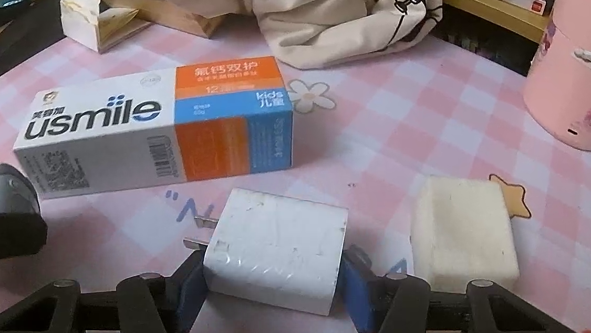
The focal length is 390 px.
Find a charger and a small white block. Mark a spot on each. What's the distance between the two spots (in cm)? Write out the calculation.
Charger: at (273, 248), depth ≈ 13.3 cm
Small white block: at (460, 236), depth ≈ 14.7 cm
Difference across the image ≈ 7.8 cm
Depth difference = 14.7 - 13.3 = 1.4 cm
Distance = √(difference across the image² + depth difference²) = √(7.8² + 1.4²) = 7.9 cm
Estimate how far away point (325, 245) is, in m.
0.133
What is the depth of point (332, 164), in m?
0.215
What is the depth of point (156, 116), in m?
0.183
